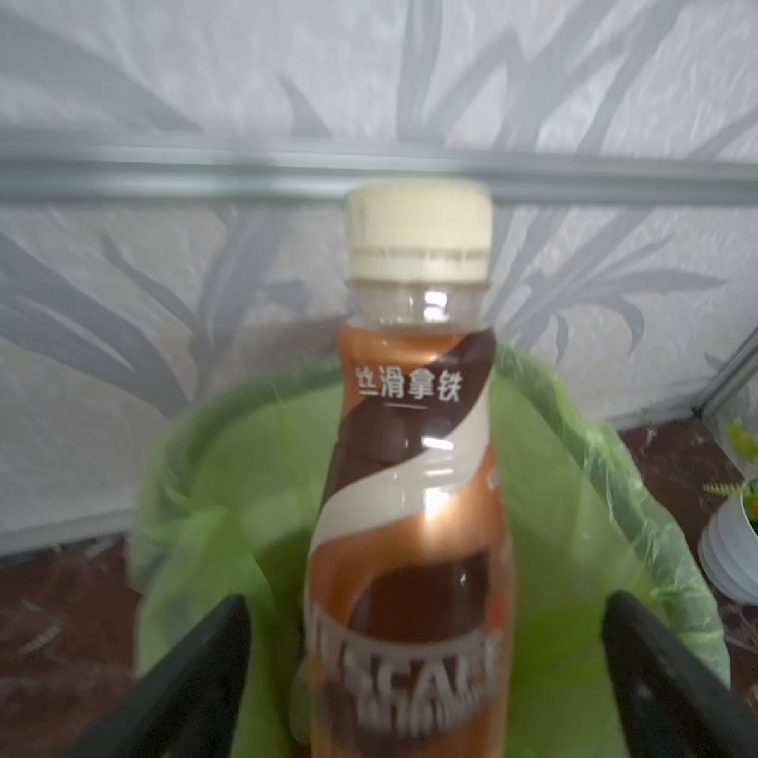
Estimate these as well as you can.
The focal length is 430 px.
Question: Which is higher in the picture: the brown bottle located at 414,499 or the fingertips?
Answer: the brown bottle located at 414,499

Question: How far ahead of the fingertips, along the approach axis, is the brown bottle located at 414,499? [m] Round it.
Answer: 0.02 m

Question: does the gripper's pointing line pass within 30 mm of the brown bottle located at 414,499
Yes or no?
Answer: yes

